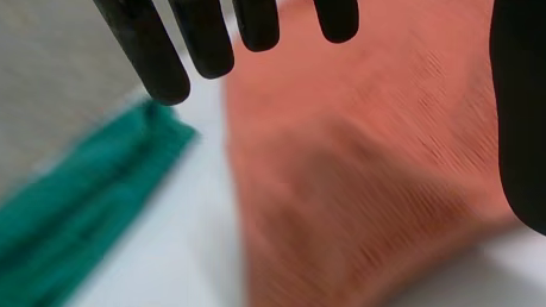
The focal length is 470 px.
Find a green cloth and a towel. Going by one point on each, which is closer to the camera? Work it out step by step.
Green cloth: at (35, 248), depth ≈ 27.0 cm
Towel: at (356, 152), depth ≈ 22.7 cm
Comparison: 22.7 < 27.0
Answer: towel
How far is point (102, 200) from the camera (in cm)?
29.0
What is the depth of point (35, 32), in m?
0.536
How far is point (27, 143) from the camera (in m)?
0.565
